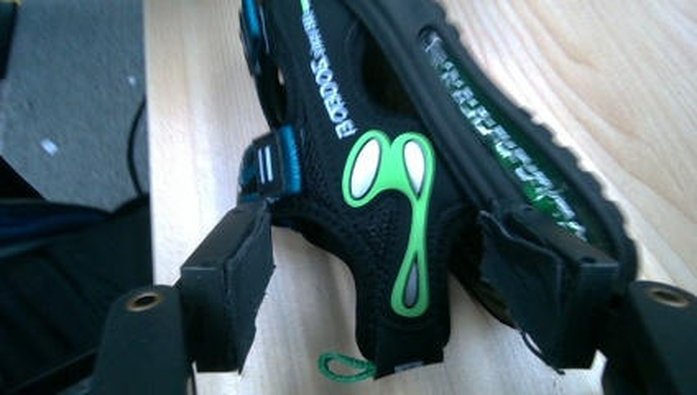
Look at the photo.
Query: Checking: how far is the point at (x=456, y=30) from my camera right now? [millimeters]
Result: approx. 109 millimeters
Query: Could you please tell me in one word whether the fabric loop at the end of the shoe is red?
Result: Green
Query: How far would I have to move to get from the point at (x=332, y=22) to the black sandal seen at (x=387, y=165) in a straight line? [millimeters]
Result: approx. 48 millimeters
Query: Please report the distance between the lens and the black sandal seen at (x=387, y=165). [millimeters]
Result: approx. 103 millimeters
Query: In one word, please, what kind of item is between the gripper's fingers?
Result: Sandal
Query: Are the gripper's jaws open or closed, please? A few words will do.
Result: They are open
